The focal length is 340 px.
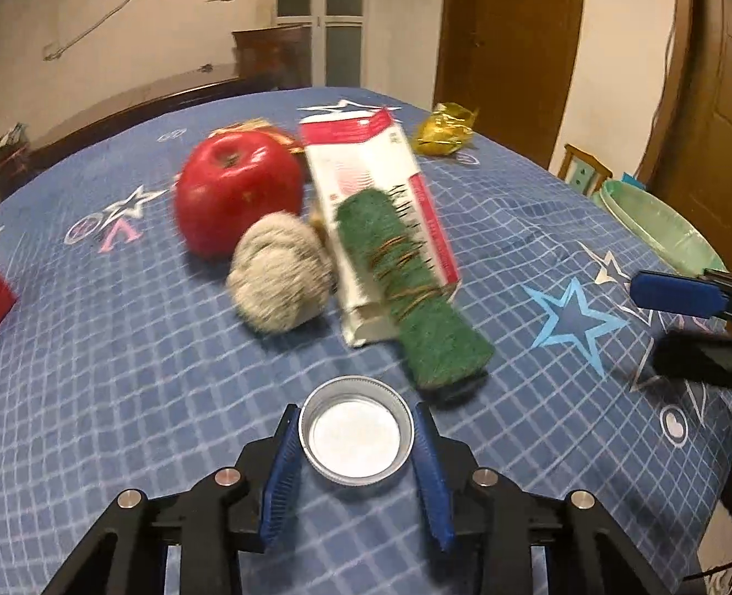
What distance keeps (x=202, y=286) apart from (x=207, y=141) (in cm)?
8.4

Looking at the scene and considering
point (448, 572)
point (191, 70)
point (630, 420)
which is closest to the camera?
point (448, 572)

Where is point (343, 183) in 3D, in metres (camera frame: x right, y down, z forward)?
(-0.011, -0.058, 0.165)

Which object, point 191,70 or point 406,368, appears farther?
point 191,70

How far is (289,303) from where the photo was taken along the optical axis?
5.24 inches

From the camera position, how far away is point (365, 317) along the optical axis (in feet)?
0.48

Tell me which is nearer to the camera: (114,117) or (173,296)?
(173,296)

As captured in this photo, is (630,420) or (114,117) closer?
(630,420)

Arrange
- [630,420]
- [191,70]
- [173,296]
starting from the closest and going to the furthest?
[630,420]
[173,296]
[191,70]

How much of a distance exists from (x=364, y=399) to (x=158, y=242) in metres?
0.18

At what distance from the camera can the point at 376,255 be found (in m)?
0.13

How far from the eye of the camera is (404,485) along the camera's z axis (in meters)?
0.11

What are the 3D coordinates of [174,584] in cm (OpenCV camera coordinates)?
(-6.7, 9.8, 7.0)

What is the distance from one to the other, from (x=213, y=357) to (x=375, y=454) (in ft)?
0.27

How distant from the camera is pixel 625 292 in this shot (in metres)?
0.20

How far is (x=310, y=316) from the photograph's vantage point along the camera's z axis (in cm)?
14.3

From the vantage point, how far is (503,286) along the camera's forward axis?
0.18 metres

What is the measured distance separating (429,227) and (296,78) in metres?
2.15

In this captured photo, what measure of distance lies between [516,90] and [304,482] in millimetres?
2022

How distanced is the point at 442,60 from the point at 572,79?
862 mm

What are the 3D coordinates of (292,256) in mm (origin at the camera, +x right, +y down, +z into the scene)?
(-30, -17, 135)

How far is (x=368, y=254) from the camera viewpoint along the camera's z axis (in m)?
0.14

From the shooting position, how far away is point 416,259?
0.13m
